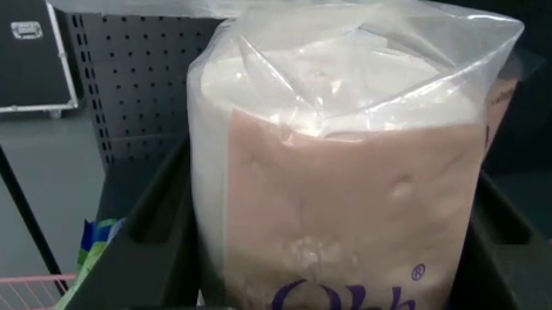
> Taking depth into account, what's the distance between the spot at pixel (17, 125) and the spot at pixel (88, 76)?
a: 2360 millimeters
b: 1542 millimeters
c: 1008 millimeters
a
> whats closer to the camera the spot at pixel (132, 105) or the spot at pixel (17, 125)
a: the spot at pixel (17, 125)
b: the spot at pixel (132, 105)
b
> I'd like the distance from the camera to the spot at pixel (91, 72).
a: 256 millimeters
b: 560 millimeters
b
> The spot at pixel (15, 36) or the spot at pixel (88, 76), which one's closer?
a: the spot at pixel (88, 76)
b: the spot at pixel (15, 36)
a
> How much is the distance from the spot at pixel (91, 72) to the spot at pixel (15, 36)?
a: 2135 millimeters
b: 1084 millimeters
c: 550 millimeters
a
